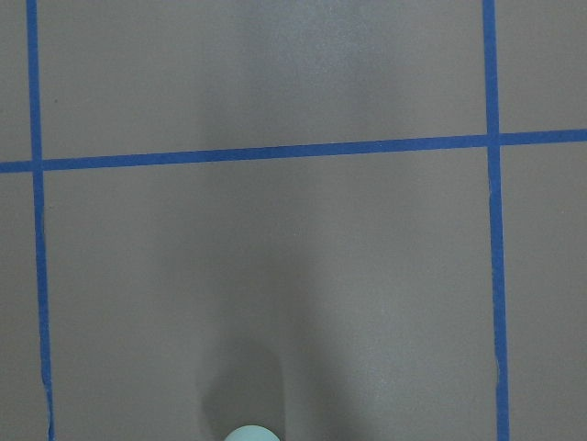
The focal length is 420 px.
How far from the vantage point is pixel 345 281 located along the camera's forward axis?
366 mm

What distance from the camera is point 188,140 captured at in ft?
1.228

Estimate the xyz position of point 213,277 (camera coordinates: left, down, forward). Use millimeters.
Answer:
(71, 51, 375)

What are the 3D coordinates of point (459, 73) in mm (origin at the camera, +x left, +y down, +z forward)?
(-139, -122, 354)

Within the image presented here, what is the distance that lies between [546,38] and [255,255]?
304 millimetres

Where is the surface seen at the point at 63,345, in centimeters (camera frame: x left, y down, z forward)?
(21.0, 11.6, 38.6)

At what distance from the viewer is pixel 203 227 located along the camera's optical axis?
0.375 meters

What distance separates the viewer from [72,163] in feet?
1.256

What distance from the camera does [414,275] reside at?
36.1 centimetres

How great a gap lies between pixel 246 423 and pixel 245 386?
0.107ft

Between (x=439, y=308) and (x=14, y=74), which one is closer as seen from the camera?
(x=439, y=308)

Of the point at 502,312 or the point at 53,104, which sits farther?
the point at 53,104

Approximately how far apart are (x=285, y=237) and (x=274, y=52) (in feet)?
0.526

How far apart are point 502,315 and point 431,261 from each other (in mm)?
74

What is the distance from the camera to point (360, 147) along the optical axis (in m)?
0.363

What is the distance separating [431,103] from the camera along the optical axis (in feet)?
1.171

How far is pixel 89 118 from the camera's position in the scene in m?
0.381

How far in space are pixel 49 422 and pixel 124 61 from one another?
0.337 metres

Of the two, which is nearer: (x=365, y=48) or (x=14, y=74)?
(x=365, y=48)

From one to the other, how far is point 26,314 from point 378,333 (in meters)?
0.321

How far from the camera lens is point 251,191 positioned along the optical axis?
37.1 centimetres
